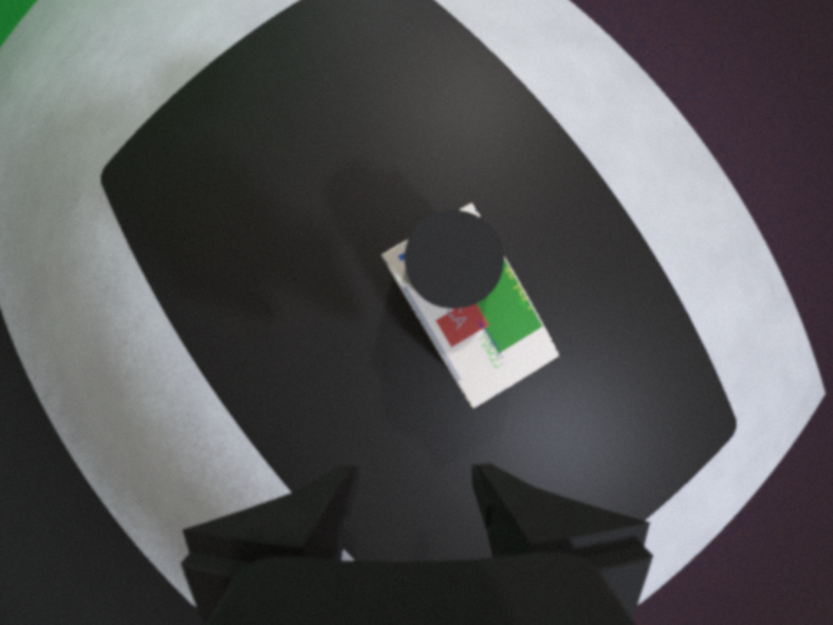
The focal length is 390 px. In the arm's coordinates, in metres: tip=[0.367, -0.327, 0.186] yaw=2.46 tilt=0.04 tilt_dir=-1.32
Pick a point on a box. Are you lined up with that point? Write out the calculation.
Box: pixel (481, 332)
Where the gripper would land: (419, 398)
Gap right in the picture ≈ 0.032 m
Gap up in the picture ≈ 0.051 m
Picture right, in the arm's axes = (cos(yaw), sin(yaw)) = (cos(2.46), sin(2.46)) = (-0.777, 0.630)
Picture up, in the arm's axes = (-sin(yaw), cos(yaw)) = (-0.630, -0.777)
Move = gap right × picture right + gap up × picture up = 0.032 × (-0.777, 0.630) + 0.051 × (-0.630, -0.777) = (-0.057, -0.019) m
Target = tip + move = (0.367, -0.327) + (-0.057, -0.019) = (0.310, -0.346) m
Length of the move = √((-0.057)² + (-0.019)²) = 0.060 m
Lined up (within 0.02 m)? 0.060 ≥ 0.02, so no
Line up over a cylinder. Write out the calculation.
Cylinder: pixel (454, 259)
Where the gripper would land: (419, 398)
Gap right in the picture ≈ 0.017 m
Gap up in the picture ≈ 0.082 m
Picture right, in the arm's axes = (cos(yaw), sin(yaw)) = (cos(2.46), sin(2.46)) = (-0.777, 0.630)
Picture up, in the arm's axes = (-sin(yaw), cos(yaw)) = (-0.630, -0.777)
Move = gap right × picture right + gap up × picture up = 0.017 × (-0.777, 0.630) + 0.082 × (-0.630, -0.777) = (-0.065, -0.053) m
Target = tip + move = (0.367, -0.327) + (-0.065, -0.053) = (0.302, -0.380) m
Length of the move = √((-0.065)² + (-0.053)²) = 0.084 m
Lined up to begin with (within 0.02 m)? 0.084 ≥ 0.02, so no
